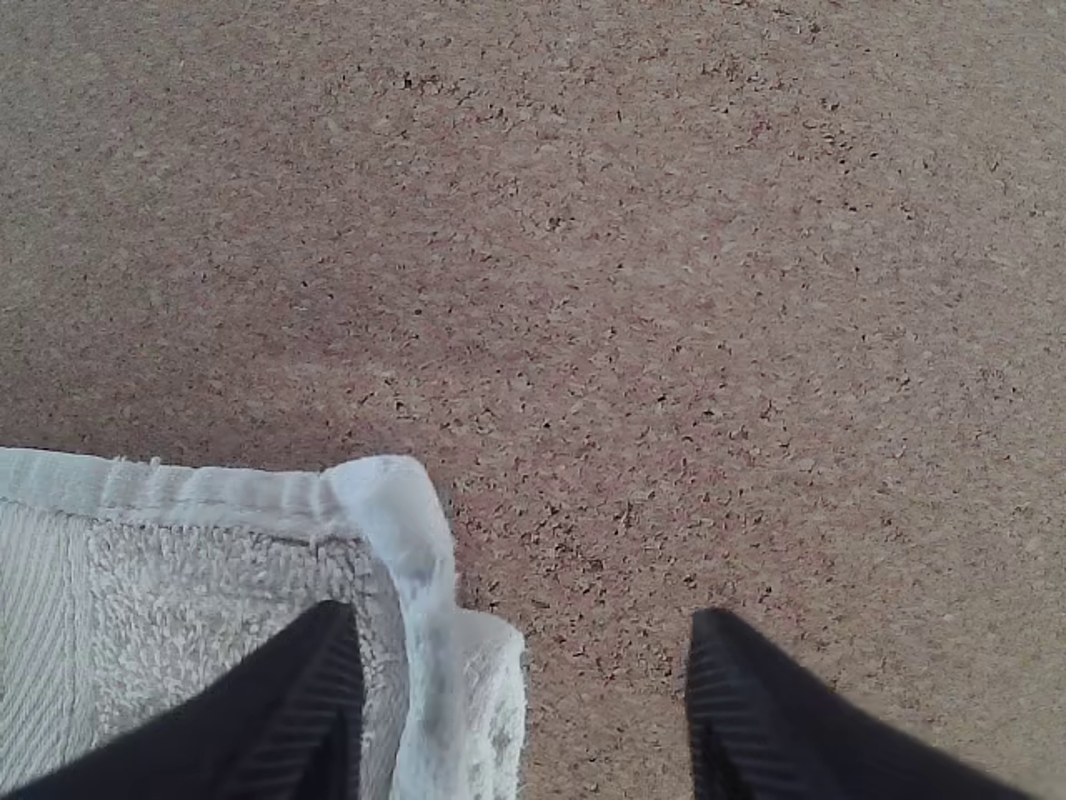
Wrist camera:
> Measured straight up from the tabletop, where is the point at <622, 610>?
0.0in.
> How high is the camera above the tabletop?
5.5in.
